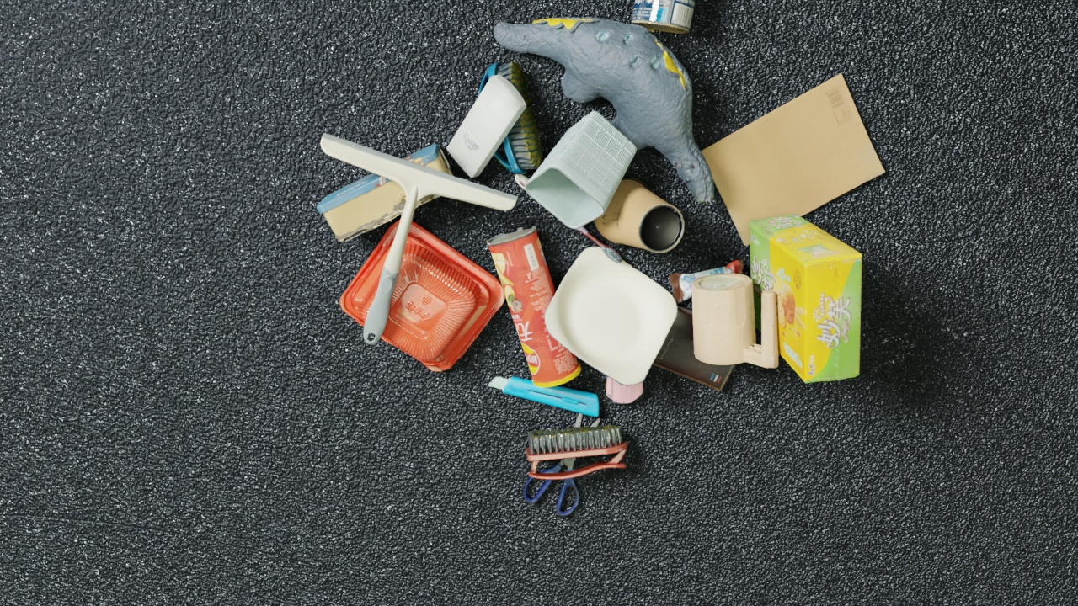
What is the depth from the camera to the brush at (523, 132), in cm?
100.0
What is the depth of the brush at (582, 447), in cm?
111.2
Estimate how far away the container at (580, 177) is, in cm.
98.0
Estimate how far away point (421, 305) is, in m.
1.005
